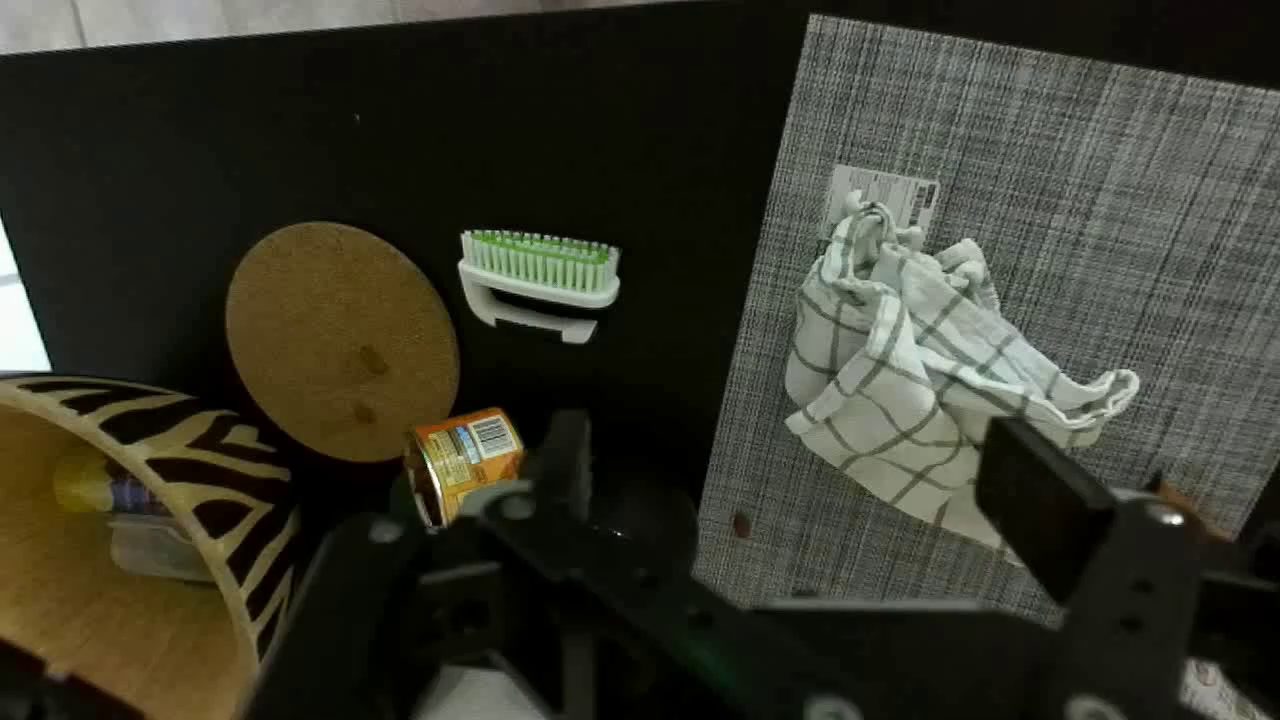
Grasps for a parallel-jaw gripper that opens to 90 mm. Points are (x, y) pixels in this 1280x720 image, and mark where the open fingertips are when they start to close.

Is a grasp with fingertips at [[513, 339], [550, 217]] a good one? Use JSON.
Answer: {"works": true}

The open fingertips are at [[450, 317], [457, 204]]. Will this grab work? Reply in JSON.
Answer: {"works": false, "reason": "slips"}

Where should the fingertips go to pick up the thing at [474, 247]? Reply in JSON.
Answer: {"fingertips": [[536, 344], [547, 219]]}

